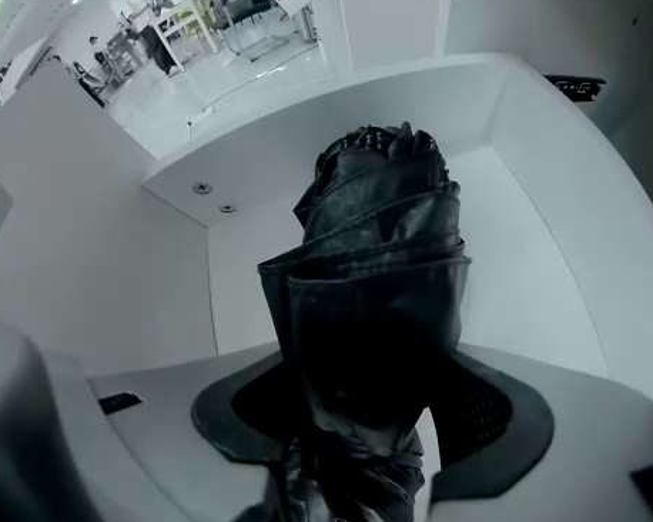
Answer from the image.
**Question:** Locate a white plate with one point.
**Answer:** white plate not found

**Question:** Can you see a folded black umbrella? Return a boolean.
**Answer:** true

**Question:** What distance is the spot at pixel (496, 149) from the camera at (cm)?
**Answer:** 15.2

